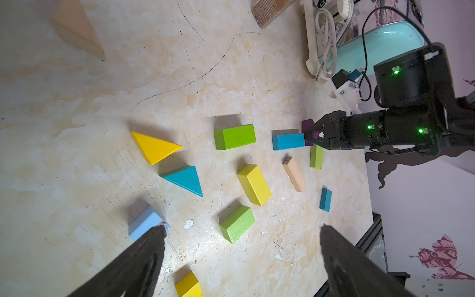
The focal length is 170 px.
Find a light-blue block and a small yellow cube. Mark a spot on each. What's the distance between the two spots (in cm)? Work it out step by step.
Light-blue block: at (149, 219), depth ~ 18.0 cm
Small yellow cube: at (249, 175), depth ~ 26.5 cm
Offset in the image plane ~ 11.8 cm
Depth offset = 26.5 - 18.0 = 8.5 cm
Straight-line distance = sqrt(offset in the image plane**2 + depth offset**2) = sqrt(11.8**2 + 8.5**2) = 14.5 cm
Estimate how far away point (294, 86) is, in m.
0.40
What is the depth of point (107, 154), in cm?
18.7
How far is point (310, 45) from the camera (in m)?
0.40
